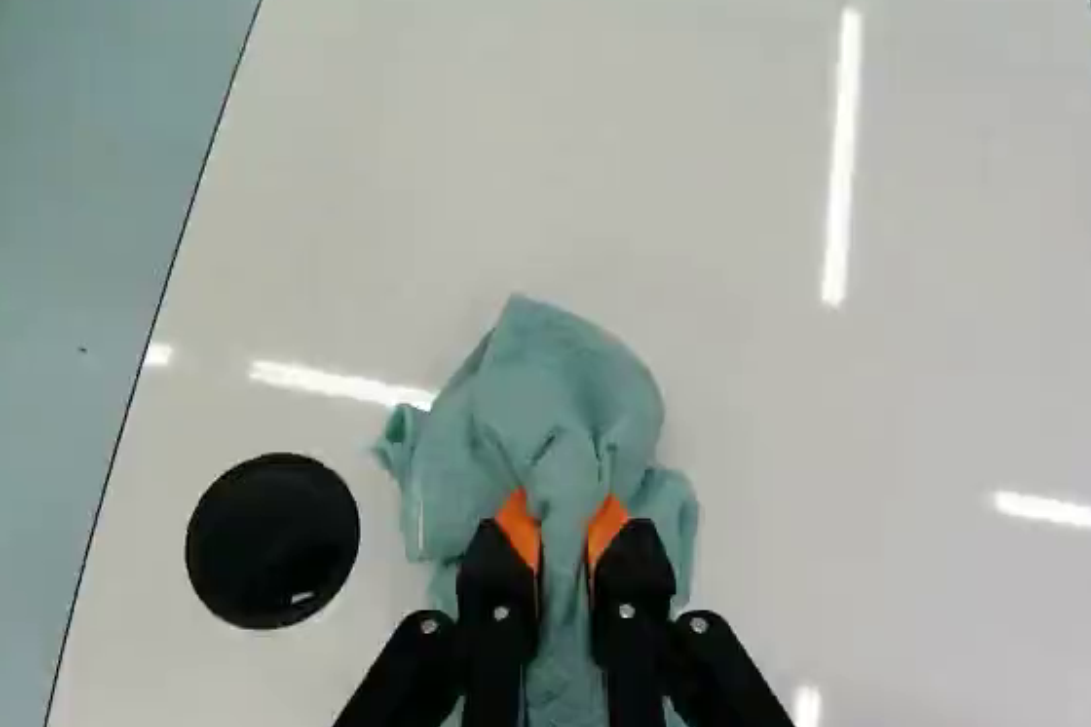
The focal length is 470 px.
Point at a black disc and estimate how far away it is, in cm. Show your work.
Pixel: (273, 542)
Edges: (272, 453), (272, 628)
Size in pixels = 628 - 453 = 175 px
True size ≈ 9.1 cm
Depth = focal length × true size / size in pixels = 470 × 9.1 / 175 = 24.4 cm
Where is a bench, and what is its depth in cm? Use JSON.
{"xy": [698, 174], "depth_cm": 28.8}
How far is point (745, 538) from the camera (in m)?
0.25
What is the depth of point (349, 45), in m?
0.30
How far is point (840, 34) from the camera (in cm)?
31.0
